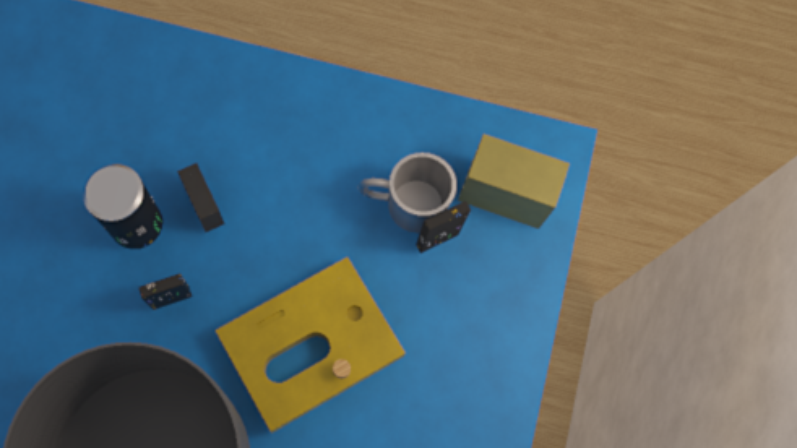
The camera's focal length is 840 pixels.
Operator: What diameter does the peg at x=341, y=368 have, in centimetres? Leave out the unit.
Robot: 2.0
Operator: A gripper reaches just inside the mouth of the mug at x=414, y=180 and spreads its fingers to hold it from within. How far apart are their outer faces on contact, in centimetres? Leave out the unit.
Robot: 6.8
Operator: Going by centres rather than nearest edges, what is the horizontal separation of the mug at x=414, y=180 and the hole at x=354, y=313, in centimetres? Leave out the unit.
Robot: 16.2
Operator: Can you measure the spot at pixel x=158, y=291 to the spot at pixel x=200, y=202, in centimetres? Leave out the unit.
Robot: 11.9
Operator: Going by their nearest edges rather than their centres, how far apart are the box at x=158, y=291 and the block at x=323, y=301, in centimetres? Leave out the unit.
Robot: 5.6
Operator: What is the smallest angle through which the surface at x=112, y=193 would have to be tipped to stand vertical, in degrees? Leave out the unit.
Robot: 90
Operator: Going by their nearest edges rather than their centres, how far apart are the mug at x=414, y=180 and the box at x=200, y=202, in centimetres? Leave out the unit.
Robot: 16.7
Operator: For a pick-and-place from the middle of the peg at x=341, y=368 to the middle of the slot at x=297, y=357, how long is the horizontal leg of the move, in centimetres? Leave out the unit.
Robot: 5.3
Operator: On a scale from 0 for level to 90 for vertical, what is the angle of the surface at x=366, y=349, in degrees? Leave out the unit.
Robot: 0
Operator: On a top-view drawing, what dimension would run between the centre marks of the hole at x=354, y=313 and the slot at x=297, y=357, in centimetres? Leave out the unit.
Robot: 8.4
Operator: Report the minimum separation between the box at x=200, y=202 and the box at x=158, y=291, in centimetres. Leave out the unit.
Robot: 7.0
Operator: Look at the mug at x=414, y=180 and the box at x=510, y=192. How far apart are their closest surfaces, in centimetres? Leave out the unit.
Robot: 1.3
